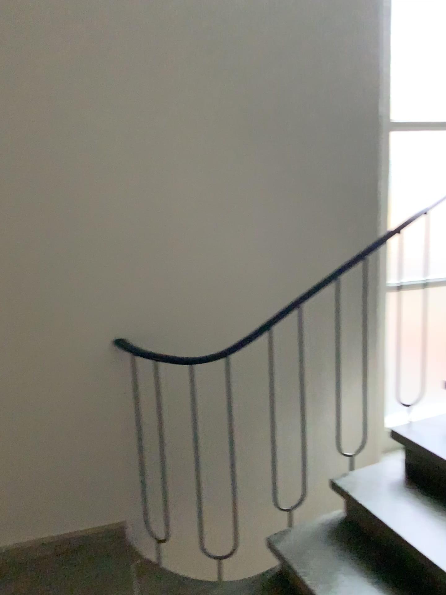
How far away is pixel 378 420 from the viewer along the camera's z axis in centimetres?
225

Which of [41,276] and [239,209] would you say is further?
[239,209]

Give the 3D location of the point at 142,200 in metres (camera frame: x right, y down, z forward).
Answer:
(-0.33, -0.37, 2.03)

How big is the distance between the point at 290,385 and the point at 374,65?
4.96ft

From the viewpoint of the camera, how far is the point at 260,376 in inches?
91.4

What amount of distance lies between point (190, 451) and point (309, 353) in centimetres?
72

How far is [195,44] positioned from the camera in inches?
78.0

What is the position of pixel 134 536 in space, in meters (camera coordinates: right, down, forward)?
(-0.40, 1.13, 2.28)

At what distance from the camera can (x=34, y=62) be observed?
184 centimetres

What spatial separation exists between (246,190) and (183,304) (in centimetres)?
57

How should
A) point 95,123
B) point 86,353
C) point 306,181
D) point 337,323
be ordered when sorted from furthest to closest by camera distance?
point 337,323 > point 306,181 > point 86,353 > point 95,123

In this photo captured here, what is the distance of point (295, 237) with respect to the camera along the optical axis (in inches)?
88.7

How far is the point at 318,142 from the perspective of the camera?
220cm

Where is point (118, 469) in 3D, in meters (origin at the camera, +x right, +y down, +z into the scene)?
(-0.46, 0.79, 2.20)

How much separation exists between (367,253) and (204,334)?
86cm

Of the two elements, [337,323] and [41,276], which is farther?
[337,323]

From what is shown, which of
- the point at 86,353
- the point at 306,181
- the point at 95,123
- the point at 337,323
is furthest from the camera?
the point at 337,323

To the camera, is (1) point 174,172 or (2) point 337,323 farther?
(2) point 337,323

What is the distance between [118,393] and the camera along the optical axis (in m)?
2.15

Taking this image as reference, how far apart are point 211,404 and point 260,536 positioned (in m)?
0.77

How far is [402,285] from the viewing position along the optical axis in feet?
6.88

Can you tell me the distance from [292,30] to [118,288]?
1.31 meters

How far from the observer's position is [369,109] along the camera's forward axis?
2236 millimetres
